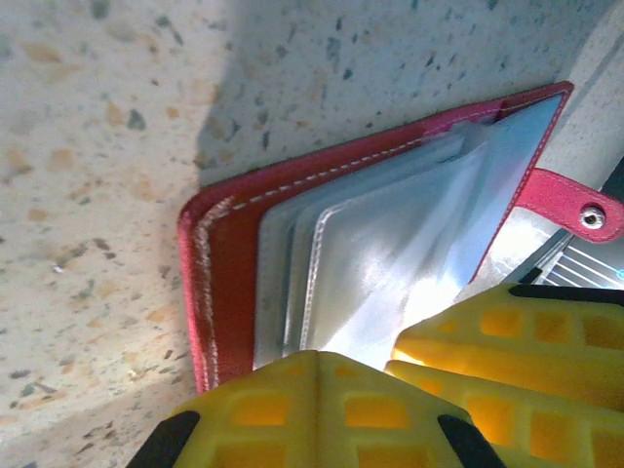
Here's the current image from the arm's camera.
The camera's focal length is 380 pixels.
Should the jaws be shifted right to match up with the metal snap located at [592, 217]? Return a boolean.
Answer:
True
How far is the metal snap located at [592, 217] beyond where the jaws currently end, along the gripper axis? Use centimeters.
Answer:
8.9 cm
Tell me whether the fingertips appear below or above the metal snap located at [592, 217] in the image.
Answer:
Below
